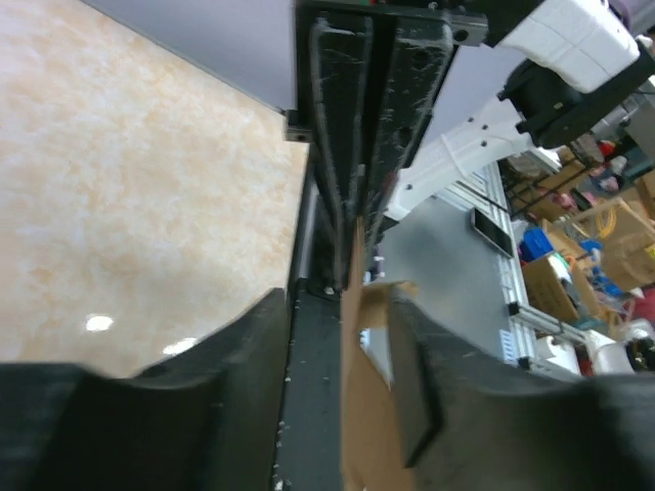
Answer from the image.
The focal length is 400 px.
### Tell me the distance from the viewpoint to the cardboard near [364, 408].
6.1 inches.

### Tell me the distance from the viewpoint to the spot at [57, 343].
15.5 inches.

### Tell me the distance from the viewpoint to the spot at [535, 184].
113.7 inches.

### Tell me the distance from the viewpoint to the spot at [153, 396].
1.7 inches.

